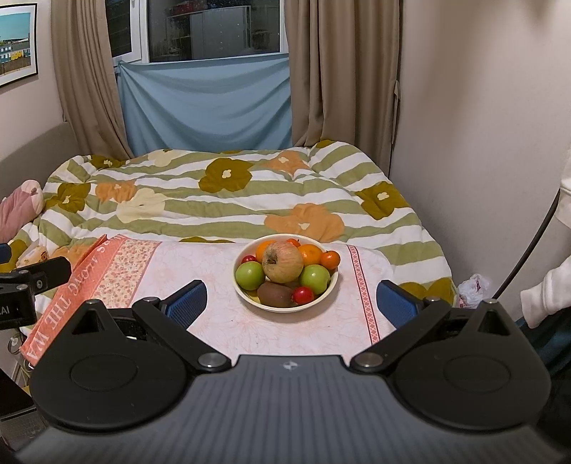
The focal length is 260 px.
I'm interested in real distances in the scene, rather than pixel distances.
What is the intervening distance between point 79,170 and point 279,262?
139.8cm

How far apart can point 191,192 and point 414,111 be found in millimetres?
1185

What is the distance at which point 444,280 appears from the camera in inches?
27.15

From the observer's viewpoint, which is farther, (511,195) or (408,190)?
(408,190)

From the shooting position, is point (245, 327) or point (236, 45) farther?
point (236, 45)

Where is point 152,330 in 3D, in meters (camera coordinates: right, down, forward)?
(-0.041, 0.034, 0.068)

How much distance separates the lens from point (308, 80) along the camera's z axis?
1271mm

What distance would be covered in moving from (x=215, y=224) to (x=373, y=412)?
3.116ft

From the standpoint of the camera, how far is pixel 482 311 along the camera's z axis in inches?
2.79

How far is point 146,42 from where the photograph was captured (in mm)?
1233

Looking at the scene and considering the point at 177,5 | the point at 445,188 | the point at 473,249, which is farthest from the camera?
the point at 177,5

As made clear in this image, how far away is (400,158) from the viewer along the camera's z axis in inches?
56.90

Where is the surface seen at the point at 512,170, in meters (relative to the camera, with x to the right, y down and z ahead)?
(0.717, -0.157, 0.617)

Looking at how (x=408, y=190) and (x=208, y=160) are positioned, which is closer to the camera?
(x=208, y=160)

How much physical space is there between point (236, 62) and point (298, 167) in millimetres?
782

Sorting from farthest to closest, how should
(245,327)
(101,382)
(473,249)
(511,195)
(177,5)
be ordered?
(177,5)
(473,249)
(511,195)
(245,327)
(101,382)

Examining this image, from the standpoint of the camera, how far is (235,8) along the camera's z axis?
4.023 ft

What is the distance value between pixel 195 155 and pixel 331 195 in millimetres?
756

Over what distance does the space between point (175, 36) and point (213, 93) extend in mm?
490

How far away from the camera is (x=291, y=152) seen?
1.422 metres

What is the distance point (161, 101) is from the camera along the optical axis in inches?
57.70

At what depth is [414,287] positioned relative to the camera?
69.7cm

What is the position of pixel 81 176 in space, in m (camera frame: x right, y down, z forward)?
(-1.149, -0.239, 1.130)
